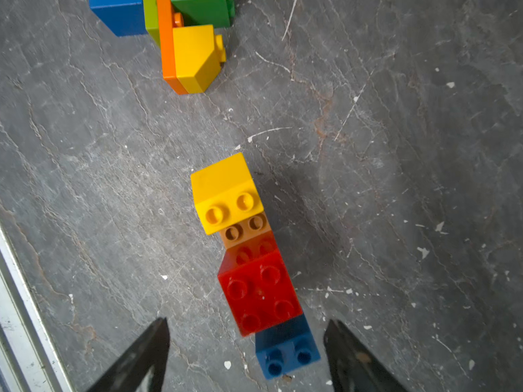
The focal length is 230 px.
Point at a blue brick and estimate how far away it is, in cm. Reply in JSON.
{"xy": [285, 345], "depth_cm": 11.3}
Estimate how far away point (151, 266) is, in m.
0.209
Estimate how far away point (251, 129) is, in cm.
19.5
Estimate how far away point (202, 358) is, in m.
0.216
